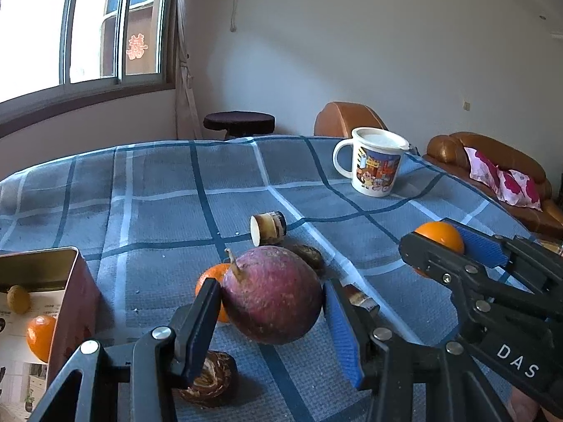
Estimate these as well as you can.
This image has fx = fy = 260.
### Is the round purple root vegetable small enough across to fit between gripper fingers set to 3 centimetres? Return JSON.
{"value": false}

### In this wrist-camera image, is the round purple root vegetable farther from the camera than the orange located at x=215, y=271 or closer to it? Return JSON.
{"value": "closer"}

